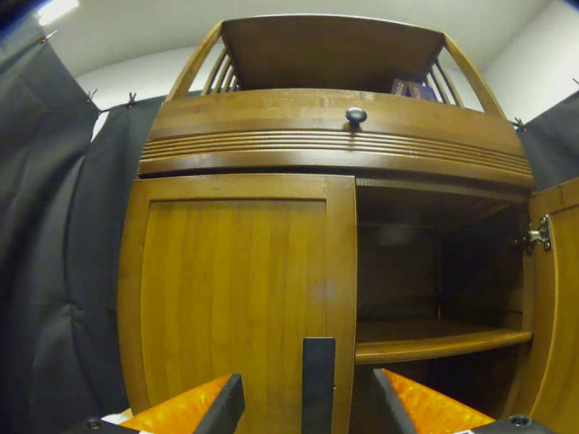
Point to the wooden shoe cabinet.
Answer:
(326, 138)

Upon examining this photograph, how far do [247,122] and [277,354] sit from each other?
317mm

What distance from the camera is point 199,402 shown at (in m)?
0.094

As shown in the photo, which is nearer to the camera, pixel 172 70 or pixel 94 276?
pixel 94 276

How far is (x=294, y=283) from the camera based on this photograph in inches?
10.66

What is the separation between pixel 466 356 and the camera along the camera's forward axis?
391mm

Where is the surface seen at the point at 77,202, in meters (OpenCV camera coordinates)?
(-0.803, -0.096, 0.800)

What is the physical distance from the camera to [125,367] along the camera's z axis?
242mm

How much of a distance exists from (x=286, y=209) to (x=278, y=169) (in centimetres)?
5.8

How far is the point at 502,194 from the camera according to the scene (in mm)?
293

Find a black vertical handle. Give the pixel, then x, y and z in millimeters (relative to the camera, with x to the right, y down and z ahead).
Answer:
(318, 389), at (24, 180, 204)

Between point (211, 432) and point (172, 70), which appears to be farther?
point (172, 70)

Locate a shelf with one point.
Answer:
[437,338]

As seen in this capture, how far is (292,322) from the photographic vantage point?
0.259 metres

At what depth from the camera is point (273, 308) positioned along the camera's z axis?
265 millimetres

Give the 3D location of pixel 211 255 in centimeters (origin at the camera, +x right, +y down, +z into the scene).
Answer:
(-8.5, 4.6, 28.4)

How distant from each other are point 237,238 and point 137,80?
1433mm

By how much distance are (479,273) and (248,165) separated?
453 mm

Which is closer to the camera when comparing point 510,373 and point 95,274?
point 510,373

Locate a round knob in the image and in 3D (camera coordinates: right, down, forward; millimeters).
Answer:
(356,116), at (78, -142, 306)

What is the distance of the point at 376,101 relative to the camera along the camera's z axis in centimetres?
33.8
